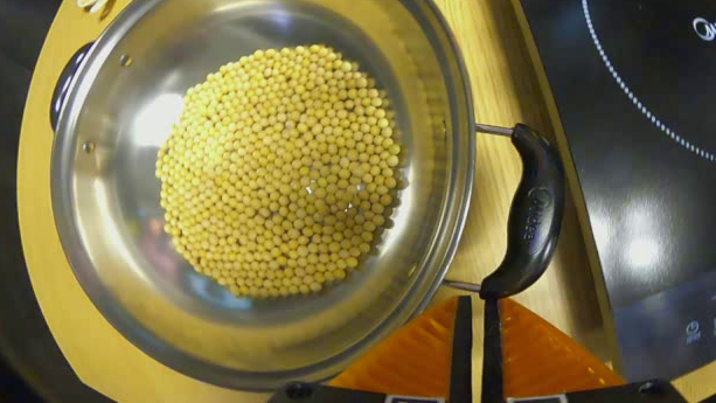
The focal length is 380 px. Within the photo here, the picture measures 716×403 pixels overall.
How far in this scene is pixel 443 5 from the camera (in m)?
0.23

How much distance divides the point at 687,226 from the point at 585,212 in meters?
0.06

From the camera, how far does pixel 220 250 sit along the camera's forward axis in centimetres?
23.5

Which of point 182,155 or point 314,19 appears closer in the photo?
point 314,19

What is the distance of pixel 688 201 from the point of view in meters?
0.13

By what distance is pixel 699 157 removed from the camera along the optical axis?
0.421 feet

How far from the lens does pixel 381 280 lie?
199mm

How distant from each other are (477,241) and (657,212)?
10.1cm

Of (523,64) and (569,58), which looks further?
(523,64)

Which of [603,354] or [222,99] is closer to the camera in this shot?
[603,354]

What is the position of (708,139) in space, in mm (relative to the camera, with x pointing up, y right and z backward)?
(27, 176, -126)

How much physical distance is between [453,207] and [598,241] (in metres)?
0.07

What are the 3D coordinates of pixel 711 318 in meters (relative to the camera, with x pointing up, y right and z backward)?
(-0.086, 0.170, -0.122)

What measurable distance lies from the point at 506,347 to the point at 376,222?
0.394 feet

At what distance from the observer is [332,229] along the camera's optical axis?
21.7cm

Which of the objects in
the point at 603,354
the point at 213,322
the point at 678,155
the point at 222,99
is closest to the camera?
the point at 678,155

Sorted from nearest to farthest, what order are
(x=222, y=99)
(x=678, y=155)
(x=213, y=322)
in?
(x=678, y=155), (x=213, y=322), (x=222, y=99)

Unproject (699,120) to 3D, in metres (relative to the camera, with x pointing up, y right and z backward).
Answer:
(0.039, 0.172, -0.128)

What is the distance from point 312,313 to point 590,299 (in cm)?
16.0

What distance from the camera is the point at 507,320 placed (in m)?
0.12

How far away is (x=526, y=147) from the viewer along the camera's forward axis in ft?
0.43

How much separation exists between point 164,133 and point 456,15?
23.8 centimetres

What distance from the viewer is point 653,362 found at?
132 mm
